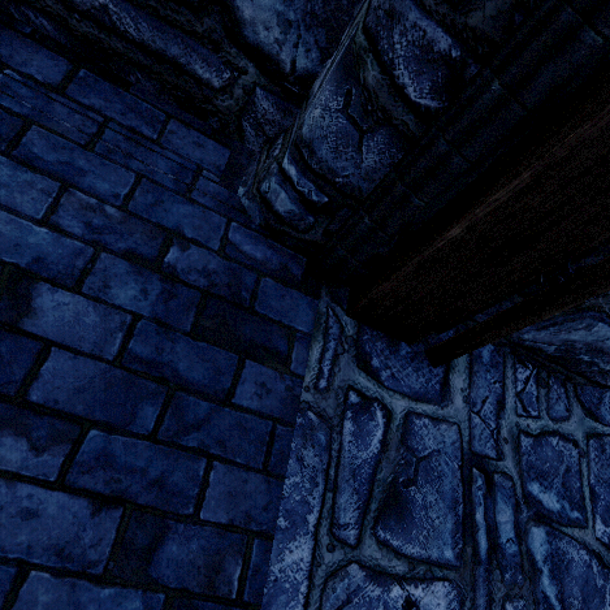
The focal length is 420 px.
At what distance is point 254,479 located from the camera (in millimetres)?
1299

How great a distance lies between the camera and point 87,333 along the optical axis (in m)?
1.27

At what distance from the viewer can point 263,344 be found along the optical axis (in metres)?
1.55

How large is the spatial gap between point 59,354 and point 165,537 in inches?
24.4

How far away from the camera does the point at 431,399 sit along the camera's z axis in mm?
1812

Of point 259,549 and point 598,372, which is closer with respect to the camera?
point 259,549

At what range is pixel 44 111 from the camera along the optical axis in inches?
61.6

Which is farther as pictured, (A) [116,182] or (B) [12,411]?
(A) [116,182]

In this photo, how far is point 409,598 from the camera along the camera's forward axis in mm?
1350

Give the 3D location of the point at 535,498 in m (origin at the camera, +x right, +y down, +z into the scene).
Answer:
(1.05, 0.89, 1.84)

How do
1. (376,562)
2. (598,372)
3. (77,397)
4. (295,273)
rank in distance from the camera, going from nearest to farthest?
1. (77,397)
2. (376,562)
3. (295,273)
4. (598,372)

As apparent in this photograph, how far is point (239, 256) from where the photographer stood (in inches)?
66.2

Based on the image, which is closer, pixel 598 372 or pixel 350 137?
pixel 350 137

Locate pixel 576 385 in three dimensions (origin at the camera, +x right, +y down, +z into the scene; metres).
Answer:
(1.55, 0.47, 2.38)

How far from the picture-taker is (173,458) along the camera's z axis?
1216 millimetres

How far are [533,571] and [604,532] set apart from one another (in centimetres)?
58

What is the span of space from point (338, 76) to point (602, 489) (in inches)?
90.4

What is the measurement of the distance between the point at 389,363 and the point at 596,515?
133cm

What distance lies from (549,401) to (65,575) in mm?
2272

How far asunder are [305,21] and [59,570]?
6.01ft

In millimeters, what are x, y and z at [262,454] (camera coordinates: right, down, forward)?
(-146, 505, 1349)

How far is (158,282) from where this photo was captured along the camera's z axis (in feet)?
4.79

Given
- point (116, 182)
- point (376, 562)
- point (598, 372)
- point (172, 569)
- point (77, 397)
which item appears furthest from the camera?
point (598, 372)
